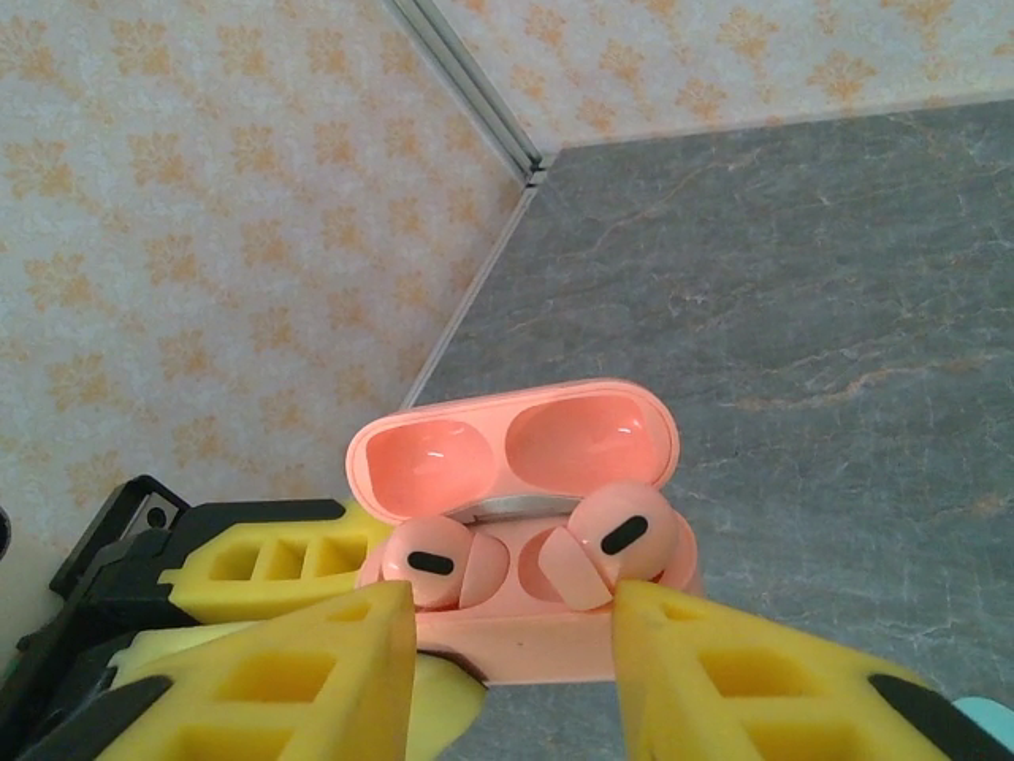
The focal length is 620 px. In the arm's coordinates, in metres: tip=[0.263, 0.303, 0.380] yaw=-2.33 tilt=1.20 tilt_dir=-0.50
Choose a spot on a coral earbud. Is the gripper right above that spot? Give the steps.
Coral earbud: pixel (452, 566)
Where the gripper would land: (559, 629)
Gap right in the picture ≈ -0.013 m
Gap up in the picture ≈ 0.009 m
Picture right, in the arm's axes = (cos(yaw), sin(yaw)) = (cos(-2.33), sin(-2.33)) = (-0.688, -0.725)
Picture up, in the arm's axes = (-sin(yaw), cos(yaw)) = (0.725, -0.688)
Move = gap right × picture right + gap up × picture up = -0.013 × (-0.688, -0.725) + 0.009 × (0.725, -0.688) = (0.015, 0.003) m
Goal = tip + move = (0.263, 0.303) + (0.015, 0.003) = (0.278, 0.306) m
Length of the move = √(0.015² + 0.003²) = 0.015 m
Lined up (within 0.02 m)? 0.015 < 0.02, so yes
